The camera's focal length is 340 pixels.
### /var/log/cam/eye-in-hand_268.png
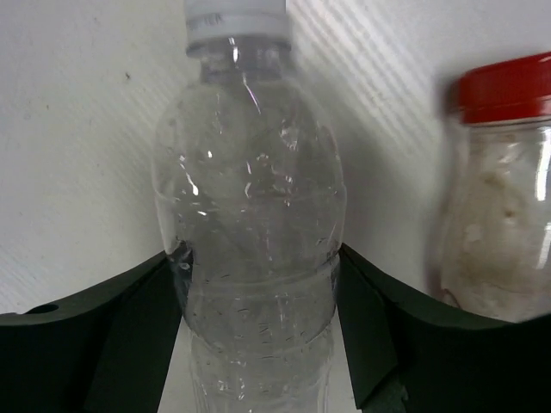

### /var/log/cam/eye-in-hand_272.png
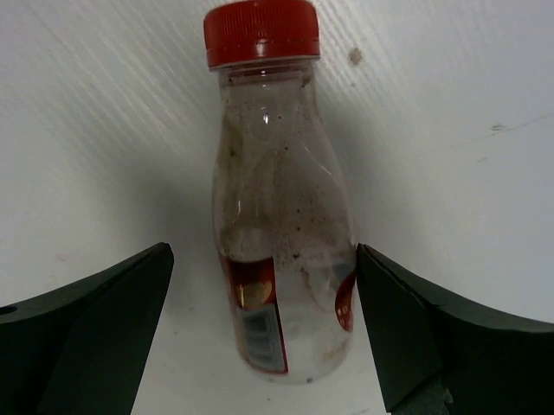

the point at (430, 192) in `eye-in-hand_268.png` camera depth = 14.1 cm
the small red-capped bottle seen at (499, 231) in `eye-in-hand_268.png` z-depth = 11.1 cm
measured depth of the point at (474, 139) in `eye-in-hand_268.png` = 11.9 cm
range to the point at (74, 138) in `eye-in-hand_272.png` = 15.7 cm
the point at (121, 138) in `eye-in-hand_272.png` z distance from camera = 15.7 cm
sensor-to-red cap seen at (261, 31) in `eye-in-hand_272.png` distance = 10.5 cm
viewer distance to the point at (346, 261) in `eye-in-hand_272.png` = 14.0 cm
